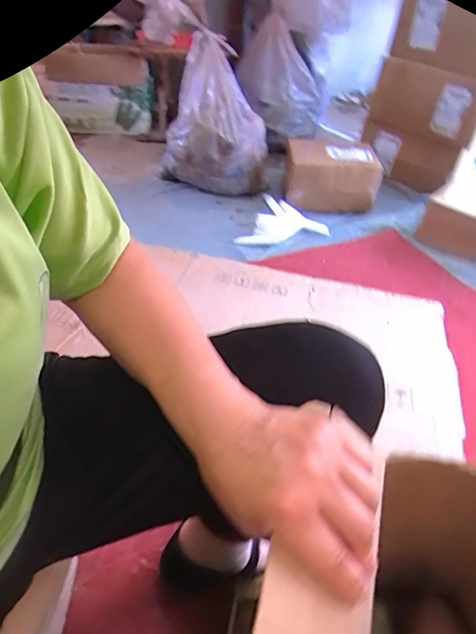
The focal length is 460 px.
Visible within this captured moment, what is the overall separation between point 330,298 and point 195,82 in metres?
0.726

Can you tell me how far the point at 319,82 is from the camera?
67.62 inches

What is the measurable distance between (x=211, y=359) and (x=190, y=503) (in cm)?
21.5

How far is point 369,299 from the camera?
110.4 cm

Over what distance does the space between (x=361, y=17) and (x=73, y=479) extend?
267.1cm

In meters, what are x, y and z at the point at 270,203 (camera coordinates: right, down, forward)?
(0.102, -0.356, 1.452)

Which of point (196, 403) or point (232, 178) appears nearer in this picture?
point (196, 403)

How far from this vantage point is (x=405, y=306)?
3.576ft

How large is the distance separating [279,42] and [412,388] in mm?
1318

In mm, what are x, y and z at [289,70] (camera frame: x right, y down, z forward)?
(180, -868, 1631)

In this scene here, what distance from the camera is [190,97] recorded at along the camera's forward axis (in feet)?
4.279

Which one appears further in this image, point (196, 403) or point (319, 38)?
point (319, 38)

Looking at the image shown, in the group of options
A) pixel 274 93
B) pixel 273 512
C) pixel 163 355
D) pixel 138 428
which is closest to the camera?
pixel 273 512

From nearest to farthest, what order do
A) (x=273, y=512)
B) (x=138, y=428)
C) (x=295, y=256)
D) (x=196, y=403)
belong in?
(x=273, y=512)
(x=196, y=403)
(x=138, y=428)
(x=295, y=256)

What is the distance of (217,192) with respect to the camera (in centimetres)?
139.5

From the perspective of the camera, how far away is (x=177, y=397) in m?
0.312

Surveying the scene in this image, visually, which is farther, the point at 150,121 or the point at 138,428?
the point at 150,121

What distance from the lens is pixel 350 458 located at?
0.274 m

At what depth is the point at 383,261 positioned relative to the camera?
4.308ft

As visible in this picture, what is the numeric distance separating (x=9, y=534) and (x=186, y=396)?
15.9 cm

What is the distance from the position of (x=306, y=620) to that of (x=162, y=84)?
6.045 ft

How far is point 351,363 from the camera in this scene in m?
0.385

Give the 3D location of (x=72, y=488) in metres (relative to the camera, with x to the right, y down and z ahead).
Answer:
(-0.178, 0.183, 0.496)
